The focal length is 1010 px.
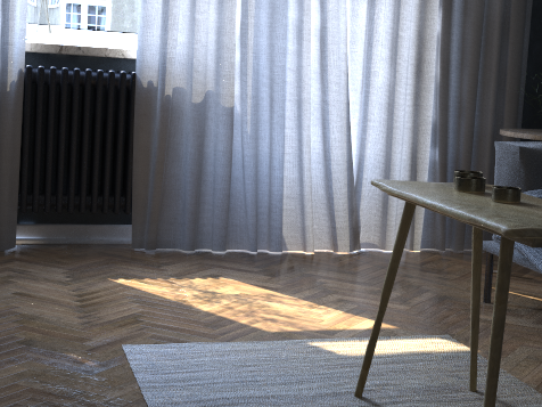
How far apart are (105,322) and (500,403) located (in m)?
1.26

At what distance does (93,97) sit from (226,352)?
1.82m

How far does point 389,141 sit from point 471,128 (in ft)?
1.34

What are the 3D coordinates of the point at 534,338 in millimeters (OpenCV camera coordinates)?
(839, 430, 3174)

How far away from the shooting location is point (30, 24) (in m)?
4.26

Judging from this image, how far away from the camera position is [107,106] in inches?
167

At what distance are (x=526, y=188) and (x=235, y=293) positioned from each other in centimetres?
109

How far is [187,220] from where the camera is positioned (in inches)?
170

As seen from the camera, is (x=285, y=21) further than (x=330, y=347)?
Yes

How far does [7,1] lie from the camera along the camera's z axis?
4033mm

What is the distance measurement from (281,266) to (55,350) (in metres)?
1.45

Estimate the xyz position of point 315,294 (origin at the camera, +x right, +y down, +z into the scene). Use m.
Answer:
(0.16, 0.33, 3.66)

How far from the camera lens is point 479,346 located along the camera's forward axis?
305 cm

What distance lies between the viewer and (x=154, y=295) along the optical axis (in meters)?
3.53

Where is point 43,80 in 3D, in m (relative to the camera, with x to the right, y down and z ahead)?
(-0.91, -0.50, 4.17)

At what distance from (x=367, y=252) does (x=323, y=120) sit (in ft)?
2.09

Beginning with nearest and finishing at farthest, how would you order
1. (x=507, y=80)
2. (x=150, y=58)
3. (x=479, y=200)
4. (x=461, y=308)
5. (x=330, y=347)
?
(x=479, y=200) < (x=330, y=347) < (x=461, y=308) < (x=150, y=58) < (x=507, y=80)

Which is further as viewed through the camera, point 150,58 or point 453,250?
point 453,250

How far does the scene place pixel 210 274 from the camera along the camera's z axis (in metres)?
3.93

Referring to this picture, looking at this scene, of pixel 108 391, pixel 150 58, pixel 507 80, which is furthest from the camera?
pixel 507 80

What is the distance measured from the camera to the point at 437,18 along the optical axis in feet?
14.8

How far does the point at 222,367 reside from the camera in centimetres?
273
